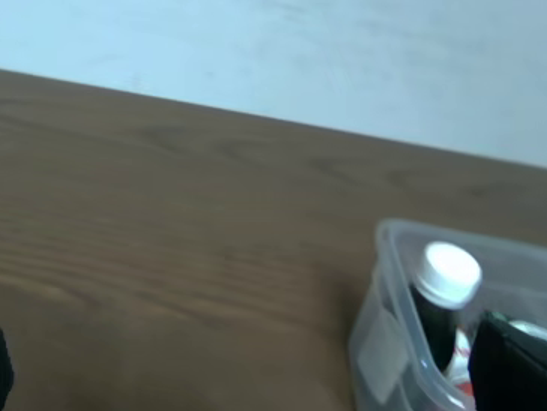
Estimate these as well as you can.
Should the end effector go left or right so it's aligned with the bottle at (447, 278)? right
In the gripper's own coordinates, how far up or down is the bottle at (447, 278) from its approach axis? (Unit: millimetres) 86mm down
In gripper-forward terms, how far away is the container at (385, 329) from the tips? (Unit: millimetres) 138mm
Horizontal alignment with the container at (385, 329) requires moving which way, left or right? right
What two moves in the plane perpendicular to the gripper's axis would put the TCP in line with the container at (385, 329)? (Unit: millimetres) 89mm right, 127mm down
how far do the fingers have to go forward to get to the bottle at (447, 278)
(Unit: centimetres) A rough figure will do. 13cm
